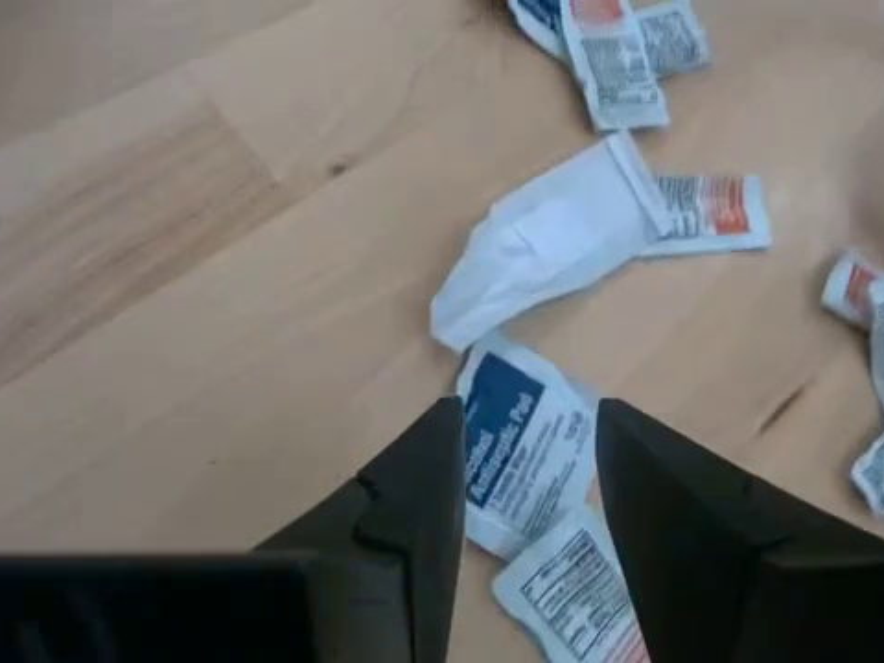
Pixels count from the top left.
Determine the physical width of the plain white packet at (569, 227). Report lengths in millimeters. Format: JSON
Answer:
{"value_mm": 32}
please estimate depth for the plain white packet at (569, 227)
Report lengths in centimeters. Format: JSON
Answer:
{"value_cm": 17.7}
